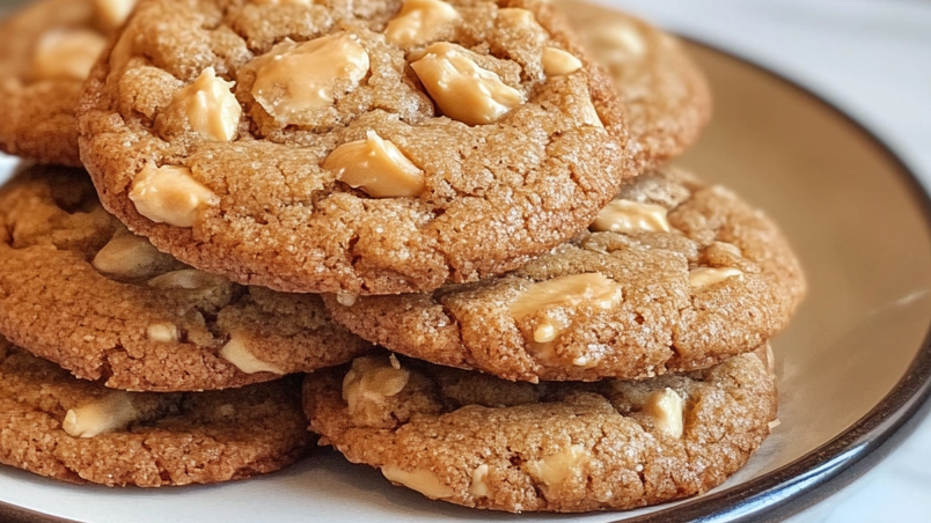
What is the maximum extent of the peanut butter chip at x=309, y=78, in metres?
0.02 metres
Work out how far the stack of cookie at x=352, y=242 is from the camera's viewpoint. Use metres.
0.30 metres
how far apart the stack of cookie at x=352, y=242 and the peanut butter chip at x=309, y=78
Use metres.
0.04 metres
